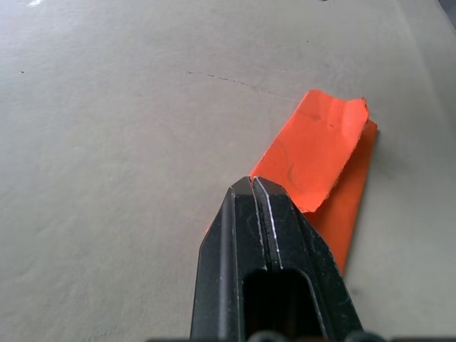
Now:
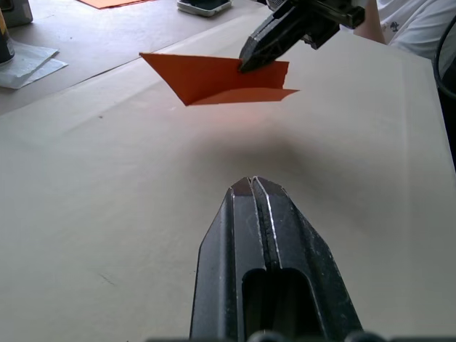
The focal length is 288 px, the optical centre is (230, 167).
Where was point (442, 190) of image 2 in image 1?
out of view
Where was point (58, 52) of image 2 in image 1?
out of view
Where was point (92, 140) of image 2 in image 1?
out of view
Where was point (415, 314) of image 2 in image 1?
out of view
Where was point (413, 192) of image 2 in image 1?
[444, 97]
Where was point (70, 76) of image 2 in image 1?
out of view
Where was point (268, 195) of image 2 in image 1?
on the gripper
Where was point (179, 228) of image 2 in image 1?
[60, 245]
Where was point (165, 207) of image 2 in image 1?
[22, 200]
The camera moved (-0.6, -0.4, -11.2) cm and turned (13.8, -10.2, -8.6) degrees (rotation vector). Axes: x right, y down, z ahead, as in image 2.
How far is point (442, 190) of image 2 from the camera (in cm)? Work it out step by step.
In image 1: out of view, so can't triangulate
Depth by eye ≈ 27.1 cm
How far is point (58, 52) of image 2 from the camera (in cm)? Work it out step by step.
In image 1: out of view, so can't triangulate
Depth by eye ≈ 33.9 cm
